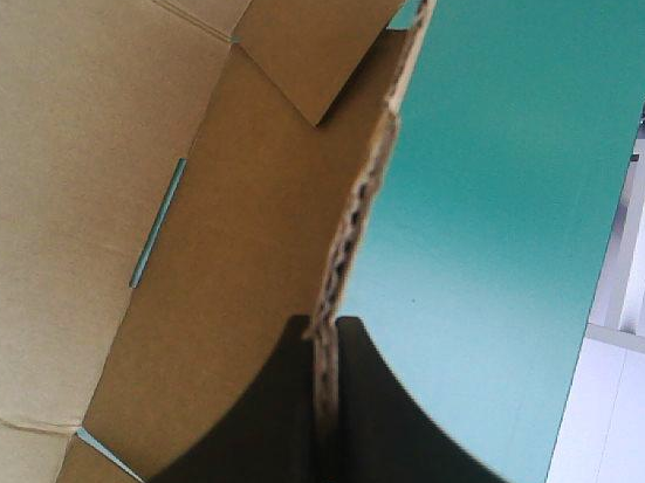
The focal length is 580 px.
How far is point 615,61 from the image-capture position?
17.12 inches

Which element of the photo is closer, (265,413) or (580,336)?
(265,413)

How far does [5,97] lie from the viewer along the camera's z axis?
22.0 cm

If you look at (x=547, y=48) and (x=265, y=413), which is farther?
(x=547, y=48)

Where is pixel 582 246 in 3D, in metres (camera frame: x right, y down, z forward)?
(0.195, 0.003, 0.439)

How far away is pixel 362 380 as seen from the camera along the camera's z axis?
9.3cm

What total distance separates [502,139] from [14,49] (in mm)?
288

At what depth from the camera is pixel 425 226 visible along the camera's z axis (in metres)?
0.352

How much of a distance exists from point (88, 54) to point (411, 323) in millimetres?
231

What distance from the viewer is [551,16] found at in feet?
1.287

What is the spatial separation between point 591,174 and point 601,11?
0.120 metres

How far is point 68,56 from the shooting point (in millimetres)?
228

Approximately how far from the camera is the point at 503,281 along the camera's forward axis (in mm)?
398

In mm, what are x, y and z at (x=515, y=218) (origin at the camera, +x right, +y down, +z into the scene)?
(132, -16, 398)

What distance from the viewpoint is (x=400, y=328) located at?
35.1 cm

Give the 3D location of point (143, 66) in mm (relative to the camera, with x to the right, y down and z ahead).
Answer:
(-76, -74, 242)

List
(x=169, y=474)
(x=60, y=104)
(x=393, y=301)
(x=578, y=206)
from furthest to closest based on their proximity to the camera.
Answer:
(x=578, y=206) > (x=393, y=301) > (x=60, y=104) > (x=169, y=474)

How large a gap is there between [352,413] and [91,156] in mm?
192

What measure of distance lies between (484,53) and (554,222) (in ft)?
0.449

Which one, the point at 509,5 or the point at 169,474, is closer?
the point at 169,474

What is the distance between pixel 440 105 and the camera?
0.347 m

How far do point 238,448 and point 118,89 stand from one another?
0.661 feet

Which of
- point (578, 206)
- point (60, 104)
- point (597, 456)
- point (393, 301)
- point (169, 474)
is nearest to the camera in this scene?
point (169, 474)
